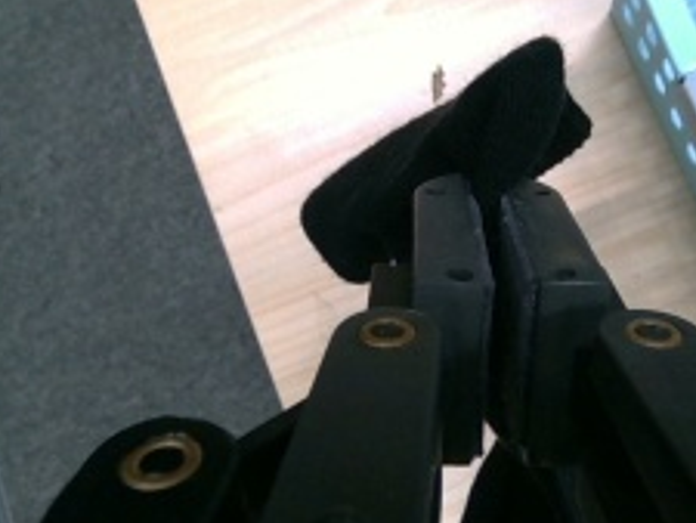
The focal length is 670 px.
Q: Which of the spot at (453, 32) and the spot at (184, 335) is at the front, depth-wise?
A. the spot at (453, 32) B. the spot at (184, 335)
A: A
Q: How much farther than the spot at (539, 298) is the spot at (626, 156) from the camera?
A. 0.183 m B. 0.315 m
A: A
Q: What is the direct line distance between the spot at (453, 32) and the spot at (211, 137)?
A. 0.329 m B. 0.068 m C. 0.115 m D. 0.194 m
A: C
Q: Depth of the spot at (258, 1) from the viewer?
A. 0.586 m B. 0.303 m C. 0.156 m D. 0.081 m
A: B
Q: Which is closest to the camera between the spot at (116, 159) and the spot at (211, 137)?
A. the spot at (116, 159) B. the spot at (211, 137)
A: B
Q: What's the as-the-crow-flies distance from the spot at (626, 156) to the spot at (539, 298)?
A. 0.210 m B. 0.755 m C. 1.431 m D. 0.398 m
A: A
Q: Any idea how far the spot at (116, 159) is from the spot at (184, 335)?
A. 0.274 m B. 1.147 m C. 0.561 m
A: A
